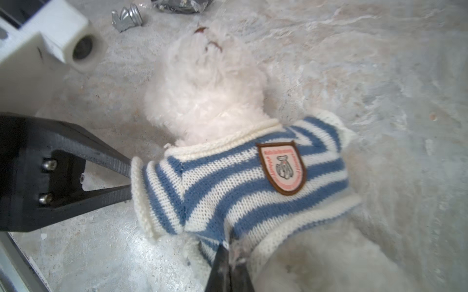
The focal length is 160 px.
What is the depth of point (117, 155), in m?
0.13
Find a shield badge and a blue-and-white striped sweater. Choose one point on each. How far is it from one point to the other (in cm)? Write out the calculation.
Shield badge: pixel (280, 156), depth ≈ 11.1 cm
Blue-and-white striped sweater: pixel (207, 193), depth ≈ 10.1 cm
Offset in the image plane ≈ 5.2 cm
Depth offset = 11.1 − 10.1 = 1.0 cm
Total distance = √(offset in the image plane² + depth offset²) = √(5.2² + 1.0²) = 5.3 cm
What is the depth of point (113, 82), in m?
0.27
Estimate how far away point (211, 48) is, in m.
0.12
